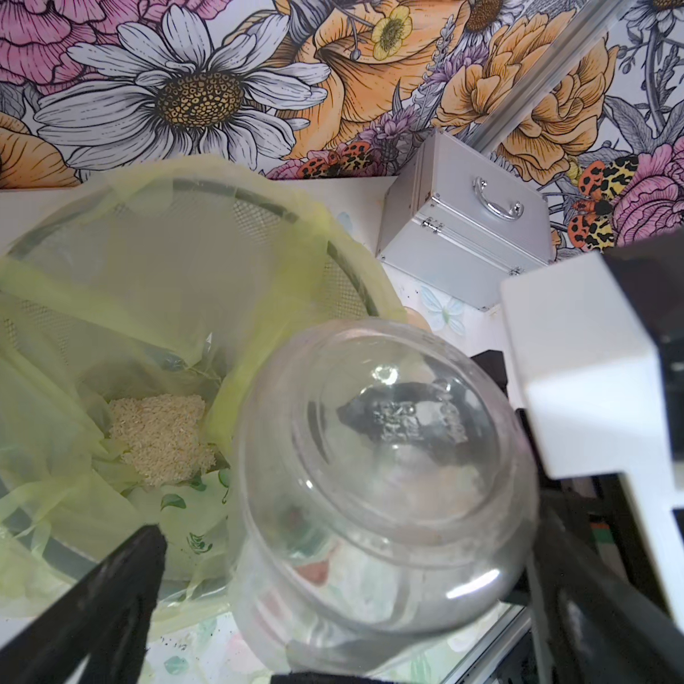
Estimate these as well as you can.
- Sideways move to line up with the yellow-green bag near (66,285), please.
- Left: 15.8cm.
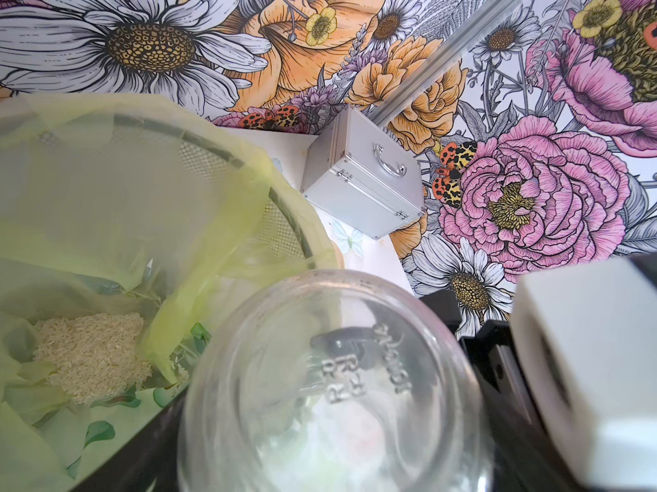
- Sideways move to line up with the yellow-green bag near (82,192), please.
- Left: 16.6cm.
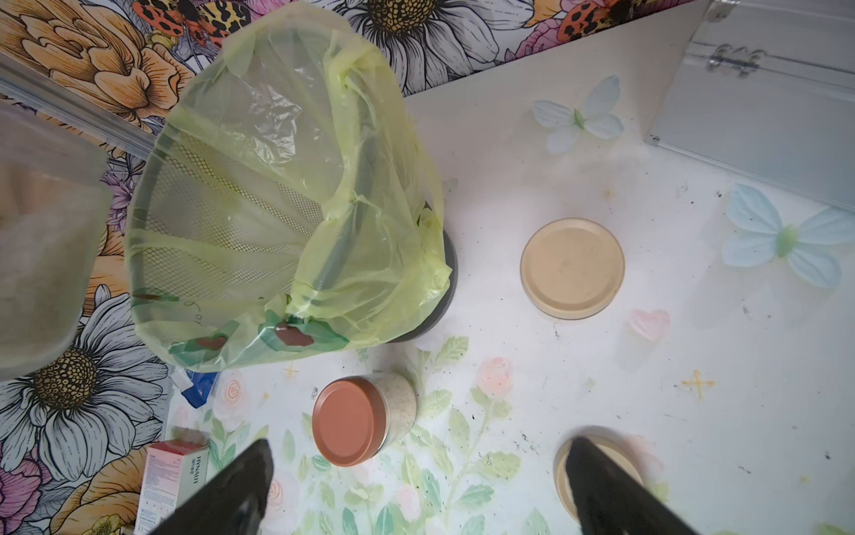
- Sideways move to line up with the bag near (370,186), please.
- Left: 2.9cm.
